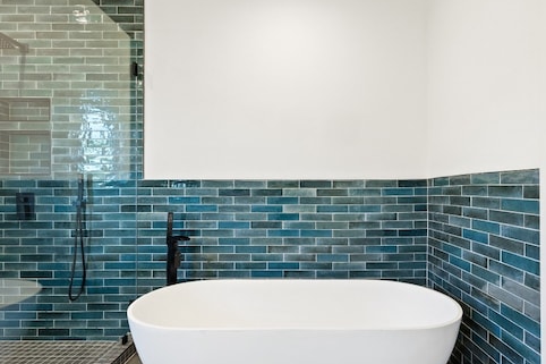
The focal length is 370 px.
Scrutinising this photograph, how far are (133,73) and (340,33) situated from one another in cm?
154

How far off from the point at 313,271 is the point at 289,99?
128cm

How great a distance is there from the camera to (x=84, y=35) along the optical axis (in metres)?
2.59

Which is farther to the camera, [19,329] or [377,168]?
[377,168]

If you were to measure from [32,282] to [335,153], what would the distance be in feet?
6.75

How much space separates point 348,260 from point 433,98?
4.29ft

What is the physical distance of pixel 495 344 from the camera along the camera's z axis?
5.53 ft

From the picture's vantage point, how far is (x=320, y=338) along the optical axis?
155 cm

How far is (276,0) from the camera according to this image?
280 centimetres

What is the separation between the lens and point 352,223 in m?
2.70

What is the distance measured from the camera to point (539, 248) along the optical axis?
4.55 feet

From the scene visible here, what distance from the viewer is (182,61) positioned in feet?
9.31

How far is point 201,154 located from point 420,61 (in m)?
1.76

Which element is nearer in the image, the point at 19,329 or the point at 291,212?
the point at 19,329

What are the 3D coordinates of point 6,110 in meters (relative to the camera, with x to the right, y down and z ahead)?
(-1.36, -0.36, 2.03)

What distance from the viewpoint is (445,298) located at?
77.5 inches

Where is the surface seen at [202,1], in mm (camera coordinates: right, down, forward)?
(-512, -1320, 2845)

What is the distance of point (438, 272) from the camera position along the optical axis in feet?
8.02

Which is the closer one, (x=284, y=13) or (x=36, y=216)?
(x=36, y=216)

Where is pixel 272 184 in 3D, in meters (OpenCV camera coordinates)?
(0.00, 0.02, 2.74)

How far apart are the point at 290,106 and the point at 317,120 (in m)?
0.23
